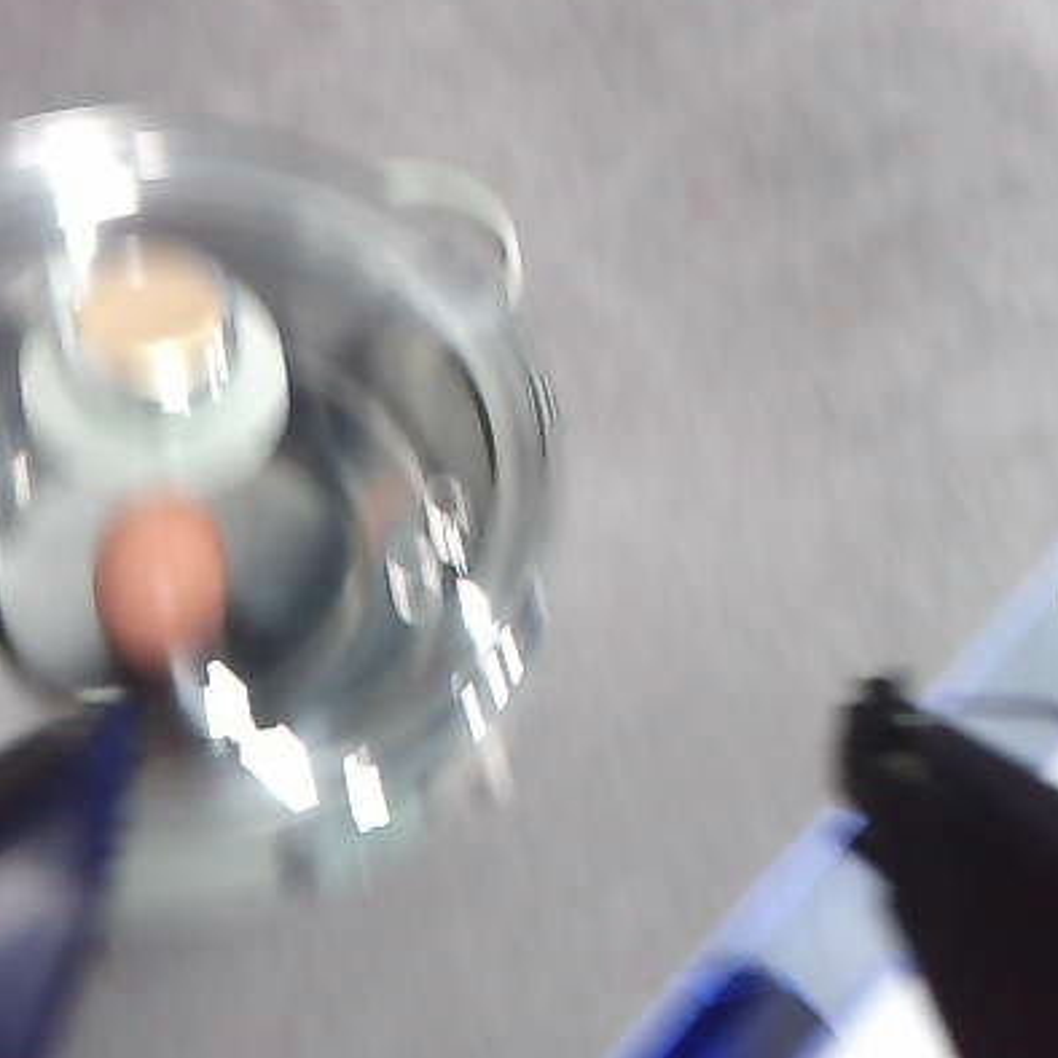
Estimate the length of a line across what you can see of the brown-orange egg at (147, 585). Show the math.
Real size ~ 4.5 cm
Edge pixels: (95, 585), (226, 585)
Size in pixels = 226 - 95 = 131 px
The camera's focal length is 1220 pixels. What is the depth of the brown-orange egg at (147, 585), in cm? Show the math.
Distance from the camera = focal length * real size / size in pixels = 1220 * 4.5 / 131 = 41.9 cm
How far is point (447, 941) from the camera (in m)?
0.443
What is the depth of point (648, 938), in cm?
45.7
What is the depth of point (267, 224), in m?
0.414
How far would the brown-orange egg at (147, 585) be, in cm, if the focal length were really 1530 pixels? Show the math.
Distance from the camera = focal length * real size / size in pixels = 1530 * 4.5 / 131 = 52.6 cm
